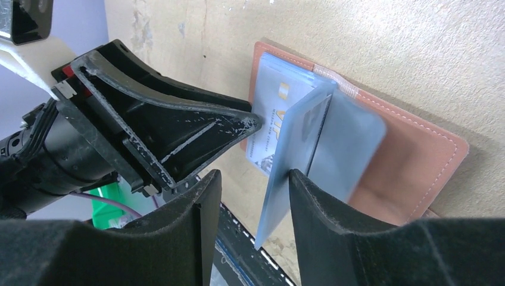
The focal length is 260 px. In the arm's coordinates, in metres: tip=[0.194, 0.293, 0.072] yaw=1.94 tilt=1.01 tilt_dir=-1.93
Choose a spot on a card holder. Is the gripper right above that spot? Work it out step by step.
Card holder: at (421, 152)
Spot straight below the gripper: (307, 156)
Error right in the picture: about 0.064 m
Error up in the picture: about 0.016 m
Picture right, in the arm's axes = (cos(yaw), sin(yaw)) = (cos(1.94), sin(1.94)) = (-0.361, 0.933)
Picture up, in the arm's axes = (-sin(yaw), cos(yaw)) = (-0.933, -0.361)
Move = error right * picture right + error up * picture up = 0.064 * (-0.361, 0.933) + 0.016 * (-0.933, -0.361) = (-0.038, 0.054) m
New position = tip + move = (0.194, 0.293) + (-0.038, 0.054) = (0.156, 0.347) m
Distance to move = sqrt((-0.038)^2 + 0.054^2) = 0.066 m
Lined up (within 0.02 m)? 0.066 >= 0.02, so no
